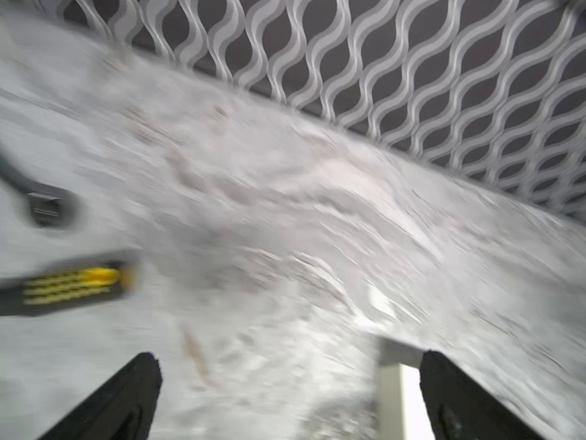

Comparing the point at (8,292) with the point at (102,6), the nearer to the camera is the point at (8,292).
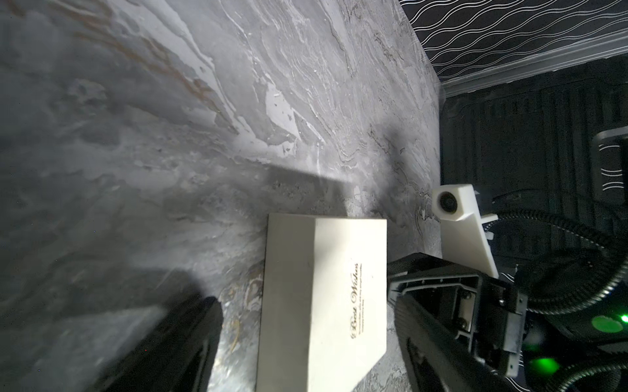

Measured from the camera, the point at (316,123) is 6.5 in away.
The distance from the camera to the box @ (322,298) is 4.3 in.
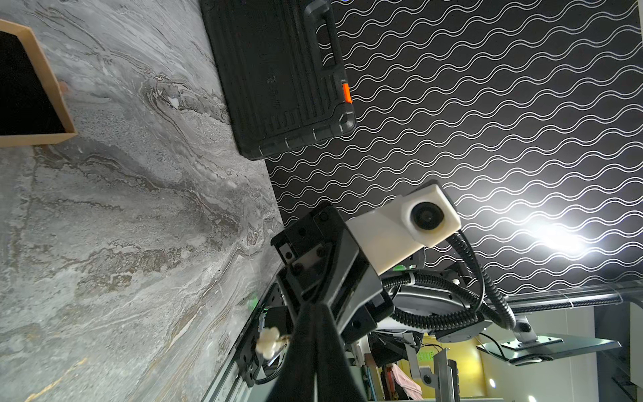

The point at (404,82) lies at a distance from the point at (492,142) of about 10.7 in.
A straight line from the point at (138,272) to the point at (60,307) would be 2.8 in long.
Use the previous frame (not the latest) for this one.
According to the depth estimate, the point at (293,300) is 4.3 in from the camera.
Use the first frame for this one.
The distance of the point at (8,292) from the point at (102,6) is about 13.0 in.
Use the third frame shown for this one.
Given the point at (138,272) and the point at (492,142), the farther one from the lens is the point at (492,142).
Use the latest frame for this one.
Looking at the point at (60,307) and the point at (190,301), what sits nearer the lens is the point at (60,307).
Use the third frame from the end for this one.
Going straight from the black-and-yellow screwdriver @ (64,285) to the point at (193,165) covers 5.8 in.
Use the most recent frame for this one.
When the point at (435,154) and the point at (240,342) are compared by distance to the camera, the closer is the point at (240,342).
